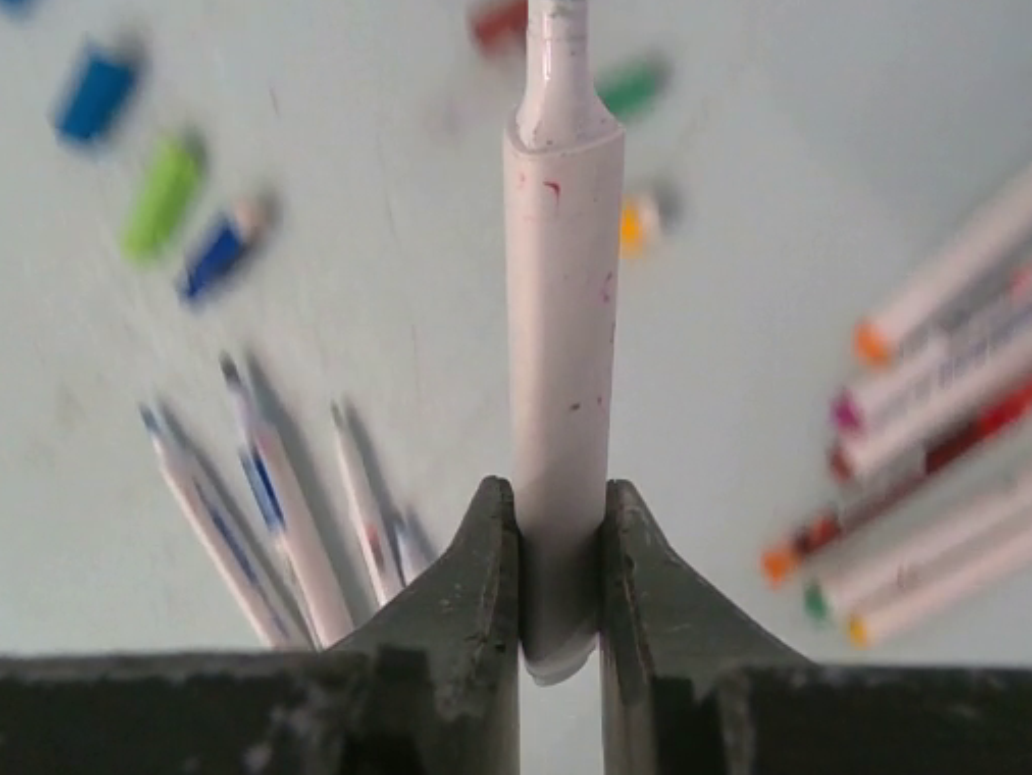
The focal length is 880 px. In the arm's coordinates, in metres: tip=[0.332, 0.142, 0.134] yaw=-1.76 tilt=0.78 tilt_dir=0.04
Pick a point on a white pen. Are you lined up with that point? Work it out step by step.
White pen: at (239, 563)
Spot straight below the gripper: (658, 396)
Gap right in the picture ≈ -0.144 m
Gap up in the picture ≈ -0.060 m
Picture right, in the arm's axes = (cos(yaw), sin(yaw)) = (cos(-1.76), sin(-1.76)) = (-0.188, -0.982)
Picture up, in the arm's axes = (-sin(yaw), cos(yaw)) = (0.982, -0.188)
Move = gap right × picture right + gap up × picture up = -0.144 × (-0.188, -0.982) + (-0.060) × (0.982, -0.188) = (-0.032, 0.153) m
Target = tip + move = (0.332, 0.142) + (-0.032, 0.153) = (0.300, 0.295) m
Length of the move = √((-0.032)² + 0.153²) = 0.156 m
Lined up (within 0.02 m)? 0.156 ≥ 0.02, so no
